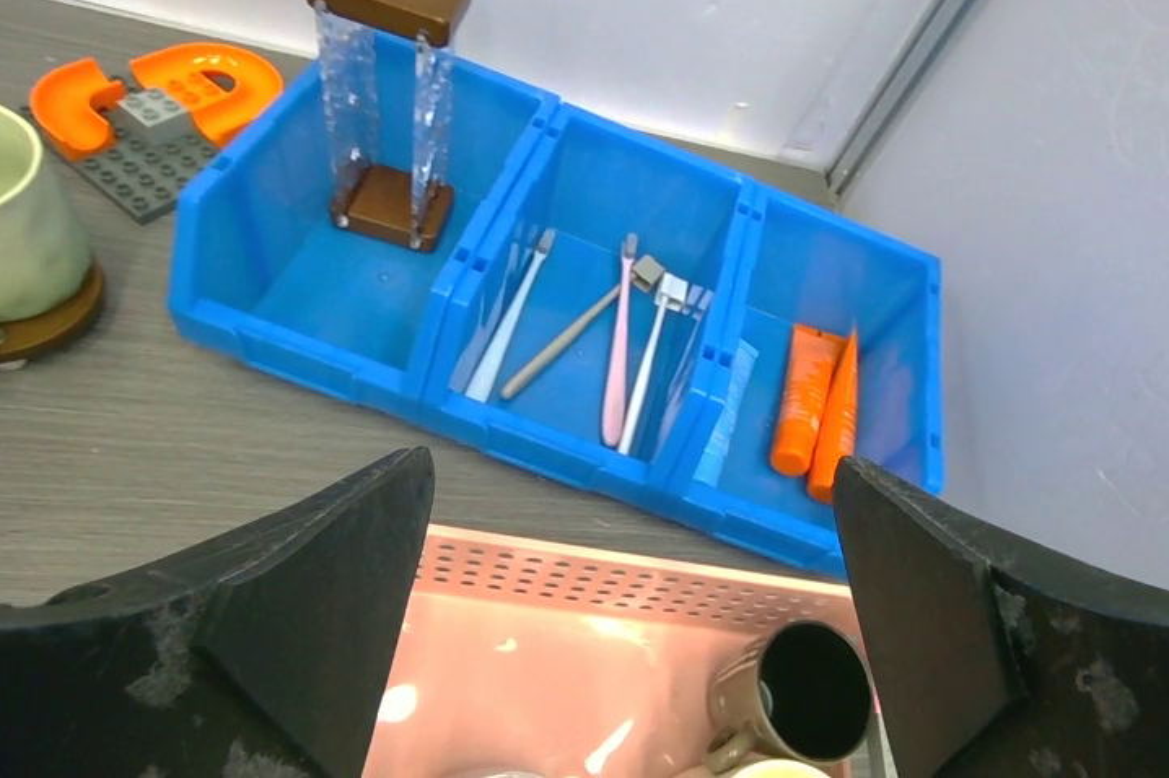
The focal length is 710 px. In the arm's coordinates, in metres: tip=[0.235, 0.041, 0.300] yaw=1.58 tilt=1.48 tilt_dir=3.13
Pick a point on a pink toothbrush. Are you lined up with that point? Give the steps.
Pink toothbrush: pixel (614, 394)
Going straight down, the gripper lands at: (498, 708)
Offset right in the image: about 0.056 m
Offset up in the image: about 0.206 m
Image right, in the arm's axes = (cos(yaw), sin(yaw)) = (cos(1.58), sin(1.58)) = (-0.009, 1.000)
Image up, in the arm's axes = (-sin(yaw), cos(yaw)) = (-1.000, -0.009)
Move = offset right * image right + offset up * image up = 0.056 * (-0.009, 1.000) + 0.206 * (-1.000, -0.009) = (-0.207, 0.054) m
Goal = tip + move = (0.235, 0.041) + (-0.207, 0.054) = (0.028, 0.095) m
Length of the move = sqrt((-0.207)^2 + 0.054^2) = 0.214 m
Lined up (within 0.02 m)? 0.214 >= 0.02, so no
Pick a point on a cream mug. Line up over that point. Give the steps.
Cream mug: pixel (15, 236)
Going straight down, the gripper lands at: (498, 708)
Offset right in the image: about -0.273 m
Offset up in the image: about 0.189 m
Image right, in the arm's axes = (cos(yaw), sin(yaw)) = (cos(1.58), sin(1.58)) = (-0.009, 1.000)
Image up, in the arm's axes = (-sin(yaw), cos(yaw)) = (-1.000, -0.009)
Move = offset right * image right + offset up * image up = -0.273 * (-0.009, 1.000) + 0.189 * (-1.000, -0.009) = (-0.187, -0.275) m
Goal = tip + move = (0.235, 0.041) + (-0.187, -0.275) = (0.048, -0.234) m
Length of the move = sqrt((-0.187)^2 + (-0.275)^2) = 0.333 m
Already lined up (within 0.02 m)? 0.333 >= 0.02, so no
